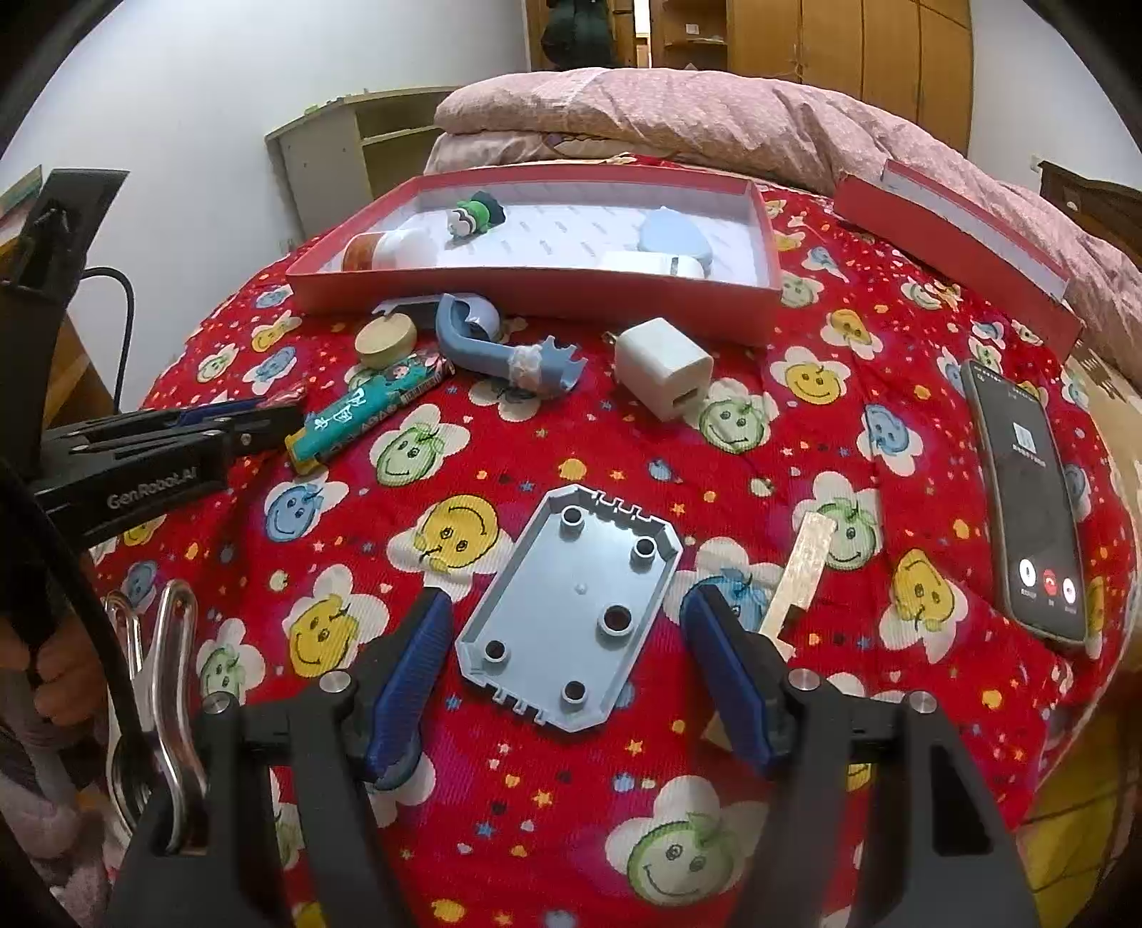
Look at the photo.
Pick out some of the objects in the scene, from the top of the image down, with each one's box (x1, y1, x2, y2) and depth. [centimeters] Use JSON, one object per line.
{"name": "red open box", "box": [287, 163, 781, 346], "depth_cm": 17.6}
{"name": "green toy figure", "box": [448, 191, 505, 239], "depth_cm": 26.0}
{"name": "white power adapter", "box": [614, 318, 713, 421], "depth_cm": 14.4}
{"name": "gray plastic cover", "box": [455, 485, 682, 732], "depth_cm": 11.6}
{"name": "wooden stick", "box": [758, 512, 837, 661], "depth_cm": 11.1}

